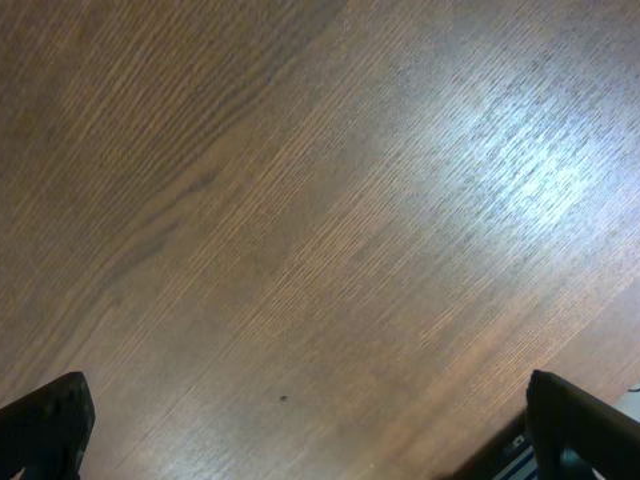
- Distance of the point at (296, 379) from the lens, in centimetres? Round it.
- 30 cm
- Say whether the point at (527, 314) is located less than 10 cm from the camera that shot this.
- Nope
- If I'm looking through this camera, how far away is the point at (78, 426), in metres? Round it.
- 0.09 m
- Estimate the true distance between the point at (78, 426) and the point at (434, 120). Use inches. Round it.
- 9 in
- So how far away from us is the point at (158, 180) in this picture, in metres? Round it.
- 0.23 m
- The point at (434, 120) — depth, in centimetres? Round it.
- 25 cm
